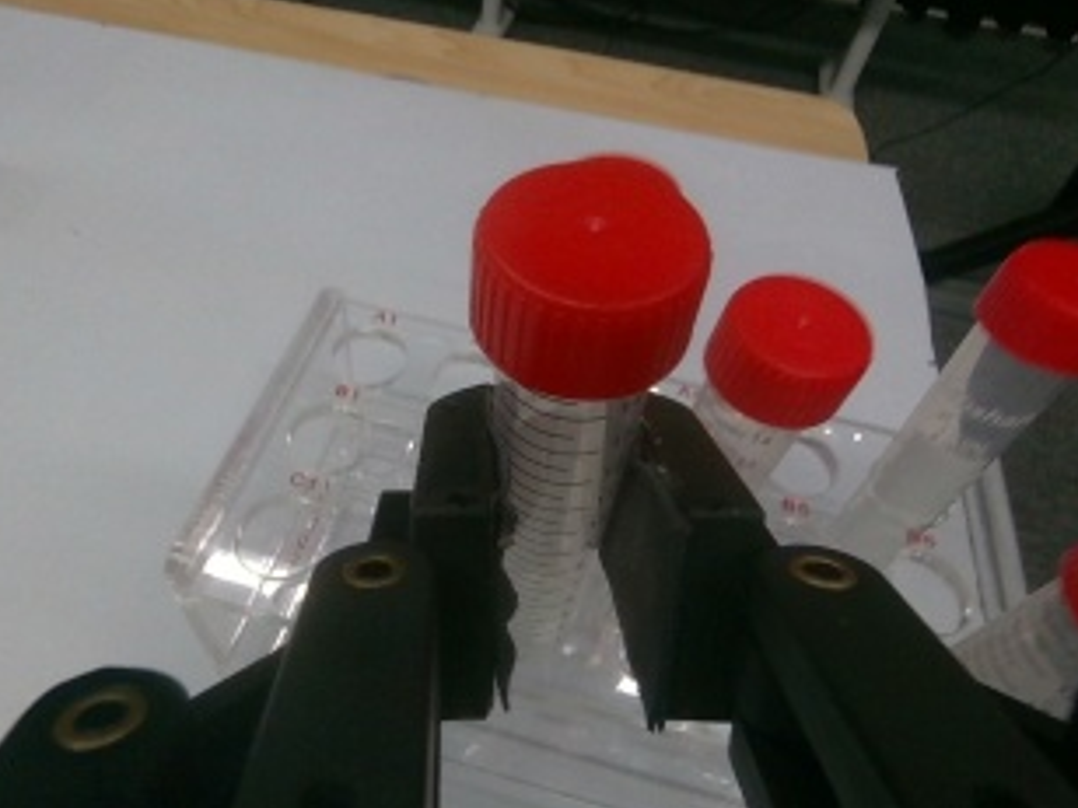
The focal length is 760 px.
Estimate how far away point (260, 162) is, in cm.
32.8
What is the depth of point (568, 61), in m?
0.438
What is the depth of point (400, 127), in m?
0.351
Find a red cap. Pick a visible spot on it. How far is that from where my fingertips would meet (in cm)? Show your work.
Where the fingertips would meet: pixel (538, 456), depth ≈ 11.2 cm
Red cap: pixel (589, 229), depth ≈ 5.4 cm
Forward = object depth - fingertip depth = 5.4 - 11.2 = -5.8 cm
Right of the fingertips ≈ -0.1 cm
Down from the fingertips ≈ -1.9 cm
Total distance = sqrt(forward^2 + right^2 + down^2) = sqrt((-5.8)^2 + (-0.1)^2 + (-1.9)^2) = 6.1 cm
